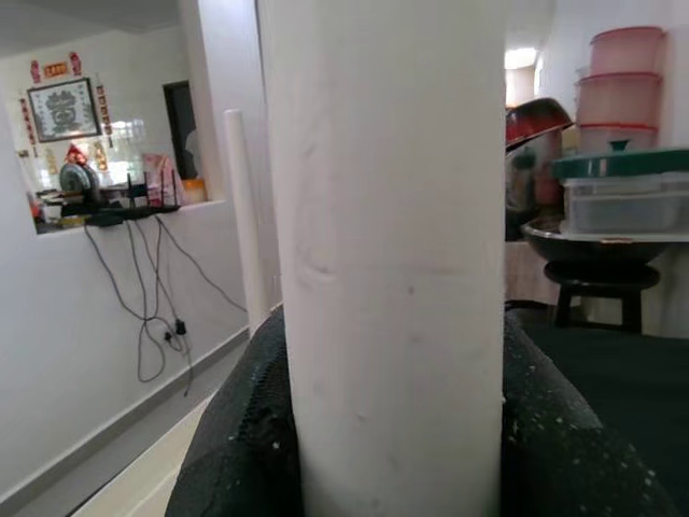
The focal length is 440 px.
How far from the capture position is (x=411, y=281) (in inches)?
2.61

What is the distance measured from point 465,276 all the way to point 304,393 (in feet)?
0.10

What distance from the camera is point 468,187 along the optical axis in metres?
0.07

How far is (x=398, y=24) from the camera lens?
0.208 feet

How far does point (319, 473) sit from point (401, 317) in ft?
0.08

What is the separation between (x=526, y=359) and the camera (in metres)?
0.07

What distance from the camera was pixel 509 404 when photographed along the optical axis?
0.06 metres

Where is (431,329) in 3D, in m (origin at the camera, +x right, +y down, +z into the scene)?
(0.013, 0.011, 0.064)

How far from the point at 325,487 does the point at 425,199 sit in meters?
0.04

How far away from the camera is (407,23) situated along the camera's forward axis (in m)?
0.06

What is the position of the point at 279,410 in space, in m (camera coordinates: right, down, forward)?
(-0.009, 0.022, 0.061)

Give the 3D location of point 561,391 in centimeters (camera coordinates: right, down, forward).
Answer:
(3.2, 2.0, 6.3)

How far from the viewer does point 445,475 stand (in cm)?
5.8

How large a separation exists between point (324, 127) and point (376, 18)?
1.7cm

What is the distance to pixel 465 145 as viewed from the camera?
2.69 inches

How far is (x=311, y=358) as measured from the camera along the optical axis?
6.1 cm
